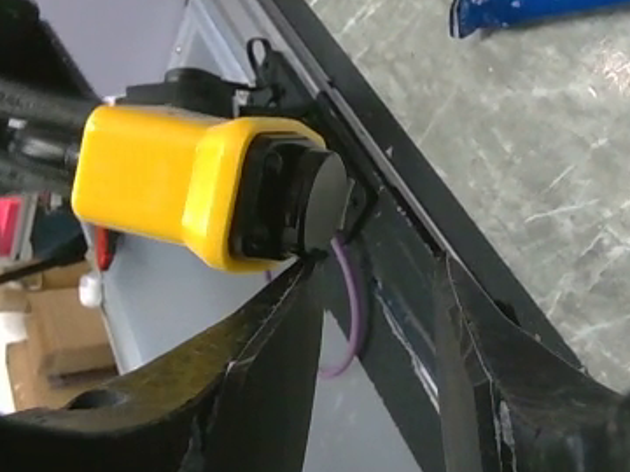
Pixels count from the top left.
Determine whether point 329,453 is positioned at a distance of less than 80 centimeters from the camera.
Yes.
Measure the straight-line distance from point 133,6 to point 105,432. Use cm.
75.9 centimeters.
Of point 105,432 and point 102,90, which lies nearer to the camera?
Point 105,432.
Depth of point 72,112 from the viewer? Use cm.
15.4 centimeters.
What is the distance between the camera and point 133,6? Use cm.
74.3 centimeters.
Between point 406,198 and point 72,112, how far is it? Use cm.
36.0 centimeters.
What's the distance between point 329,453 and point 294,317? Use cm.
48.1 centimeters.
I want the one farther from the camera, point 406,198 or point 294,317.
Point 406,198.
